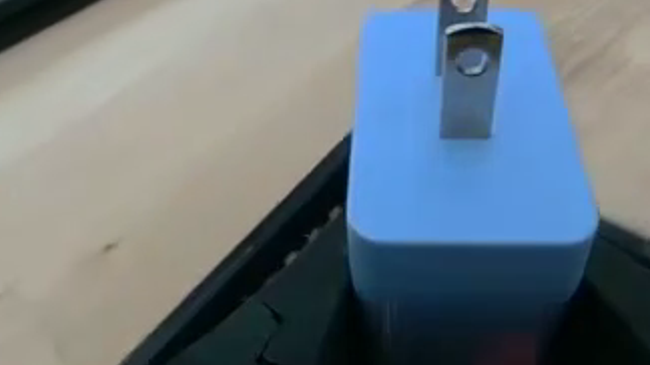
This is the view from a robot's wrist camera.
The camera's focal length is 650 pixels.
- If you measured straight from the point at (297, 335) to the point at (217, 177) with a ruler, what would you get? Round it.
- 15 centimeters
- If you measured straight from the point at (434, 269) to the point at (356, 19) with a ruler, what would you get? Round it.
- 20 centimeters
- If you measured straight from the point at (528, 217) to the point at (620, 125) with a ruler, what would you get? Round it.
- 15 centimeters
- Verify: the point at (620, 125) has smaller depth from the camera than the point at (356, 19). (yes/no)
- yes
